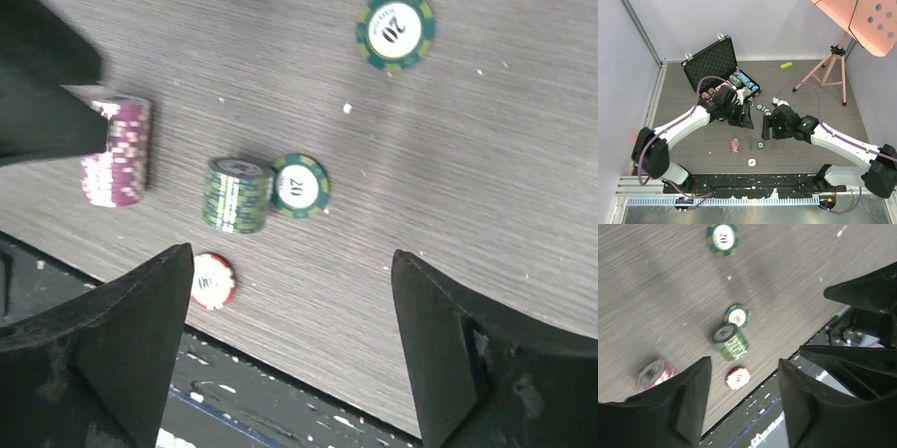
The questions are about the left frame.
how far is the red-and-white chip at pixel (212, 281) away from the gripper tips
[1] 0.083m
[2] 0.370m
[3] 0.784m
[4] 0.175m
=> 4
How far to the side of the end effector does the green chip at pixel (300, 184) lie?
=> 0.004m to the right
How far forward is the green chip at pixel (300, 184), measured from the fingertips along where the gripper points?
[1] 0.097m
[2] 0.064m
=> 1
